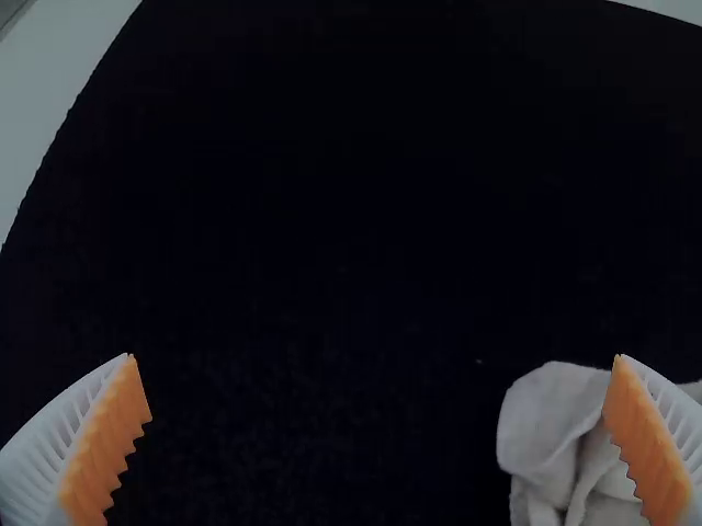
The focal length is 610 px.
- camera depth of pixel <180, 470> (cm): 27.1
- pixel <225, 368> ↔ pixel <336, 379> distance (cm): 6.0
- pixel <616, 38> distance from pixel <184, 83> (cm): 47.7
- distance pixel <349, 465> to pixel <108, 113> (cm): 34.8
- pixel <336, 379> or pixel <108, 113> farther away: pixel <108, 113>
